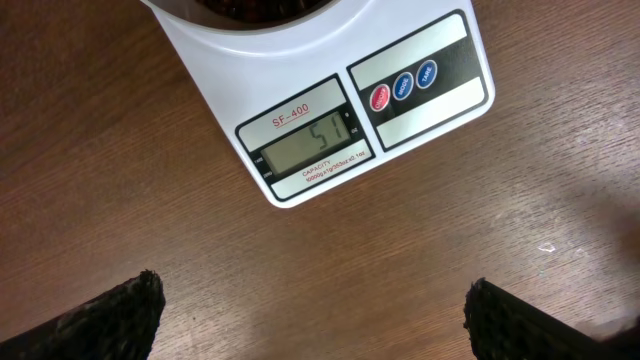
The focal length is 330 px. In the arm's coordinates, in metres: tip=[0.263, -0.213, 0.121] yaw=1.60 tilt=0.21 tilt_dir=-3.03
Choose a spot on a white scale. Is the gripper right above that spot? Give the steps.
White scale: at (334, 88)
Spot straight below the gripper: (322, 189)
Gap right in the picture ~ 0.006 m
Gap up in the picture ~ 0.062 m
Picture right, in the arm's axes = (cos(yaw), sin(yaw)) = (cos(1.60), sin(1.60)) = (-0.029, 1.000)
Picture up, in the arm's axes = (-sin(yaw), cos(yaw)) = (-1.000, -0.029)
Move = gap right * picture right + gap up * picture up = 0.006 * (-0.029, 1.000) + 0.062 * (-1.000, -0.029) = (-0.062, 0.004) m
New position = tip + move = (0.263, -0.213) + (-0.062, 0.004) = (0.201, -0.209) m
Length of the move = sqrt((-0.062)**2 + 0.004**2) = 0.062 m
Lined up (within 0.02 m)? 0.062 >= 0.02, so no
